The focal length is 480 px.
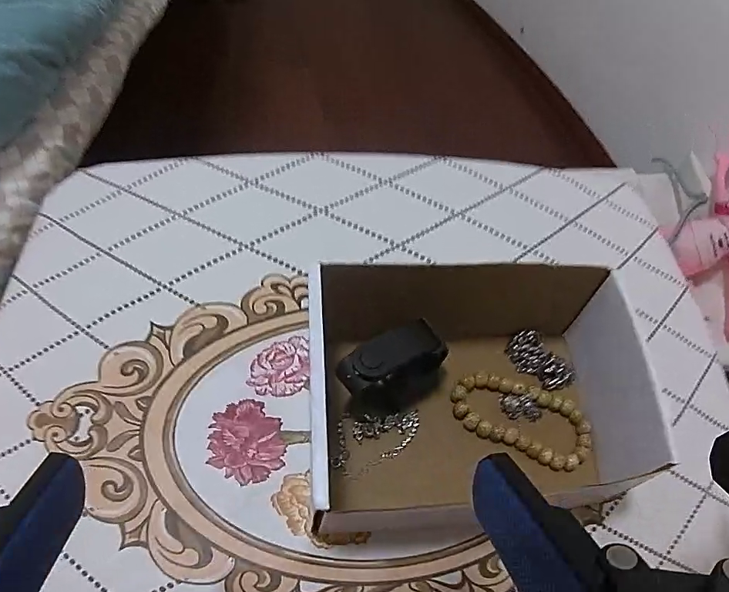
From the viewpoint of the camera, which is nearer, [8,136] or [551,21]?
[8,136]

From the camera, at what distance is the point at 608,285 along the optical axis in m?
0.248

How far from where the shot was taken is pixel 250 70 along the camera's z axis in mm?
1267

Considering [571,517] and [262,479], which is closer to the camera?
[571,517]

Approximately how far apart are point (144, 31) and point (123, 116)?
57.0 centimetres

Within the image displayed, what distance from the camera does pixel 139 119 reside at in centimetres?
108.7

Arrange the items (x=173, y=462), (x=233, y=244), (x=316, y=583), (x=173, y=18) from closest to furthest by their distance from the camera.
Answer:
(x=316, y=583)
(x=173, y=462)
(x=233, y=244)
(x=173, y=18)

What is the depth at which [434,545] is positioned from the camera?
0.215 meters

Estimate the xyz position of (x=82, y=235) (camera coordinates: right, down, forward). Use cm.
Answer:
(-20.6, -4.8, 30.4)

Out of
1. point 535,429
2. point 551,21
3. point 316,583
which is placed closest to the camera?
point 316,583

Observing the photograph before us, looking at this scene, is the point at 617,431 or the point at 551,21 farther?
the point at 551,21

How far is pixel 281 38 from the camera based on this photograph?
142.3 centimetres

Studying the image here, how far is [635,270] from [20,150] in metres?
0.562

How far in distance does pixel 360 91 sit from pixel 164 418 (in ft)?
3.900

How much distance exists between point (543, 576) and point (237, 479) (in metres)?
0.184

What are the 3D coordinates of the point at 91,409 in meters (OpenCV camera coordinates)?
(-0.153, 0.065, 0.231)

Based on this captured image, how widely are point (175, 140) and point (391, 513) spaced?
1096mm

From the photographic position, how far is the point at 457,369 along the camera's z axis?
10.77 inches

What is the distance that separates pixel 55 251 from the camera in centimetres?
29.2

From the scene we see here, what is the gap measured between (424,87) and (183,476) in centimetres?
131.6

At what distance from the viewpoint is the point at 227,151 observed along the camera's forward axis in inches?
40.55

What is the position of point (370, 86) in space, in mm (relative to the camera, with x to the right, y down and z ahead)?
(35, -594, 1259)

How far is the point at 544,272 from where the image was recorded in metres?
0.244
